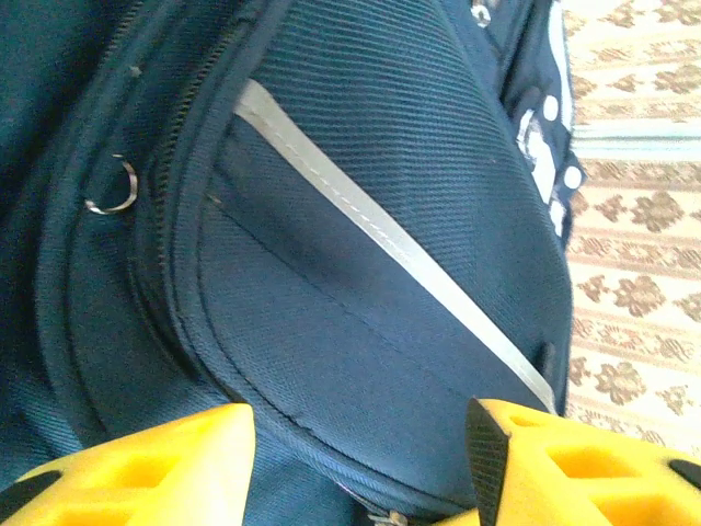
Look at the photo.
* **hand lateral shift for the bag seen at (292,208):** 17 mm to the left
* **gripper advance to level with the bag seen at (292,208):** 29 mm
